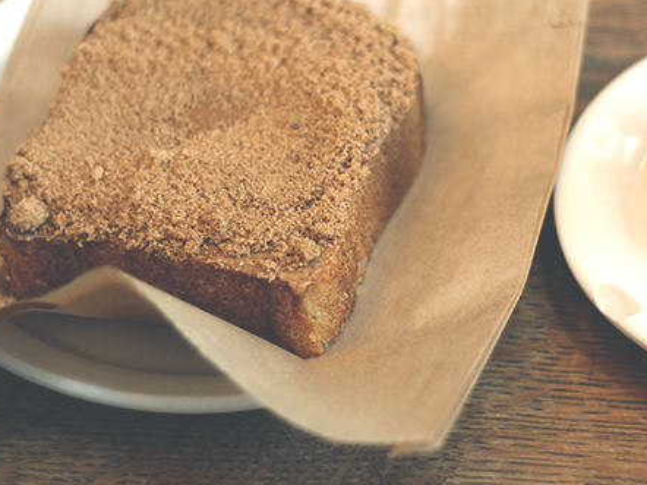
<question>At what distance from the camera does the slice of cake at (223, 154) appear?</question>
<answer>Approx. 13.9 in</answer>
